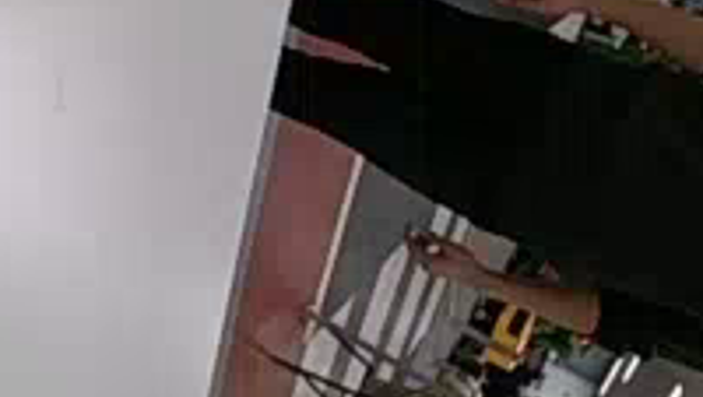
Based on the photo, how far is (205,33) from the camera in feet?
1.432

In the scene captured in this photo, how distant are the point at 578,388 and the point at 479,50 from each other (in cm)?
776.3

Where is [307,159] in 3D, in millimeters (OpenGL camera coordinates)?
(-177, 153, -2958)

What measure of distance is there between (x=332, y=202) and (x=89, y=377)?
2.931 metres

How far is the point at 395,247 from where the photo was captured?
474.8 cm

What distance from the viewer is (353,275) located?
164.07 inches

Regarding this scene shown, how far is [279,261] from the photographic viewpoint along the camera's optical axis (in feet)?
10.436

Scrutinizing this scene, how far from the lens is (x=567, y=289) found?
133.4 centimetres

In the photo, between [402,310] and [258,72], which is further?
[402,310]

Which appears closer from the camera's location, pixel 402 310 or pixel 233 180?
pixel 233 180

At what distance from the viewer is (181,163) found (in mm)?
480

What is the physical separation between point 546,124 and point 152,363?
0.803m

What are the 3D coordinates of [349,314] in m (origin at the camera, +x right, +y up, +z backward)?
(-0.023, -0.661, -4.466)

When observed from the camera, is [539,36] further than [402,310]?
No

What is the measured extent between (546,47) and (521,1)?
0.506ft

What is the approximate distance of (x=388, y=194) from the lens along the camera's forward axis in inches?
161.08

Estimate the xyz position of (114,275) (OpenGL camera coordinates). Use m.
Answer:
(-0.149, -0.048, -0.469)

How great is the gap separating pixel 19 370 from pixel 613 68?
103.1cm

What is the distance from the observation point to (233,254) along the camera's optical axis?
62.0 cm

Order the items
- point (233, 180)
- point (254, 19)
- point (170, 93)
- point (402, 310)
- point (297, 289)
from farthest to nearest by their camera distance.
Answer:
point (402, 310) → point (297, 289) → point (233, 180) → point (254, 19) → point (170, 93)

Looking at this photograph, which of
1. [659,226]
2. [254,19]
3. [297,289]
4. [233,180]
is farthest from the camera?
[297,289]

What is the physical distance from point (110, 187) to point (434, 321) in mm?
6909

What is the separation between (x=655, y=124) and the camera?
115.0 centimetres
